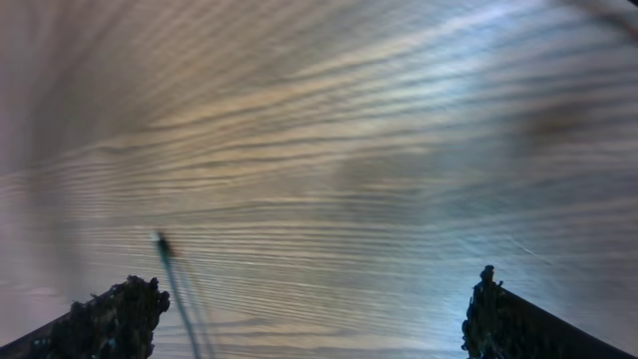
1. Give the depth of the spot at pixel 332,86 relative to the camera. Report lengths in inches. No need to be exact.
Around 7 in
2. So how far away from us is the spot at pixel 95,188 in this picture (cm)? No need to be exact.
Around 32 cm
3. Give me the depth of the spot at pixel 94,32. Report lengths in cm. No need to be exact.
Around 25 cm
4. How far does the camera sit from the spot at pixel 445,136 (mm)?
Around 151 mm
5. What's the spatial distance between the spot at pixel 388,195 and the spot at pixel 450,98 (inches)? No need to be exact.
Around 2 in
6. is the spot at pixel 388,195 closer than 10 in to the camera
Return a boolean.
True
